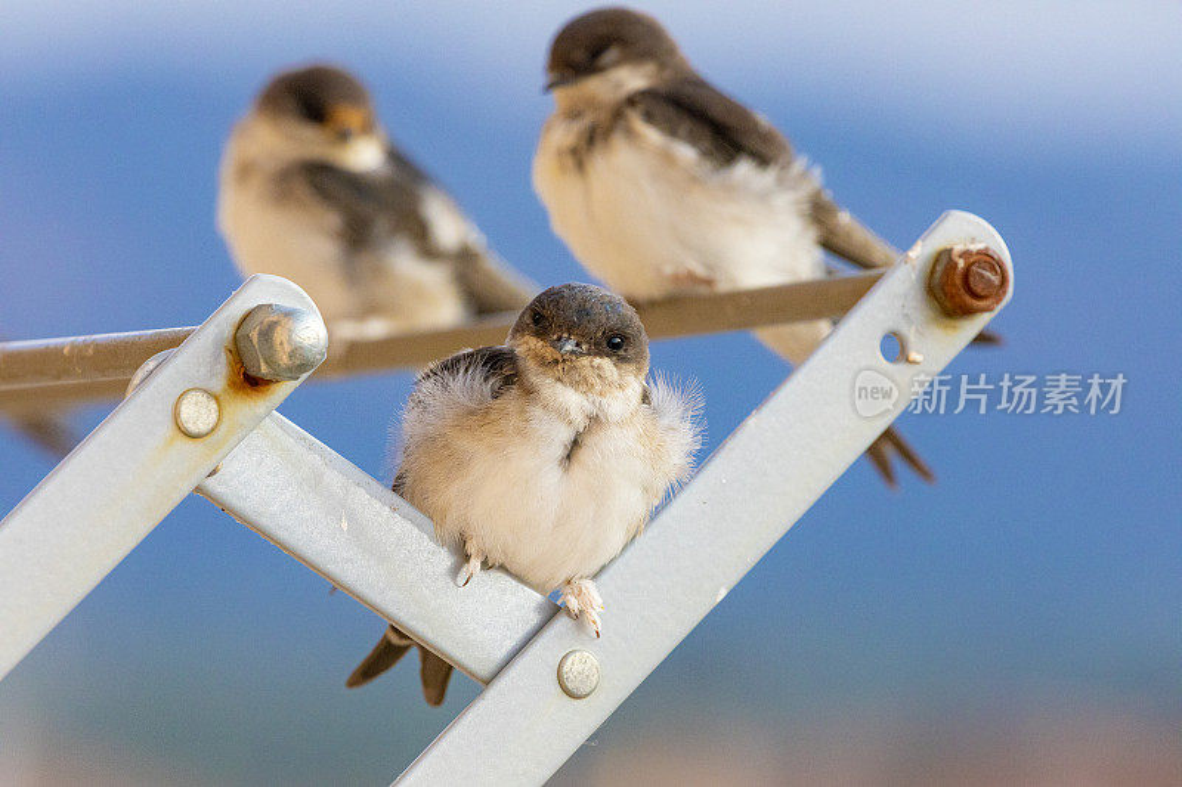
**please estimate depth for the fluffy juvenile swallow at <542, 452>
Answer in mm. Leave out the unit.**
404

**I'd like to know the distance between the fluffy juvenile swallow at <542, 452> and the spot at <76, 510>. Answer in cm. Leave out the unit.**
15.1

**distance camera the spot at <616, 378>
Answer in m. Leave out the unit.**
0.427

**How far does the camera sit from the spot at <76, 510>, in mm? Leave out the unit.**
265

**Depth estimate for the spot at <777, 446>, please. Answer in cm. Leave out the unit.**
29.8

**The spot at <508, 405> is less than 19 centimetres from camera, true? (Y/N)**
N

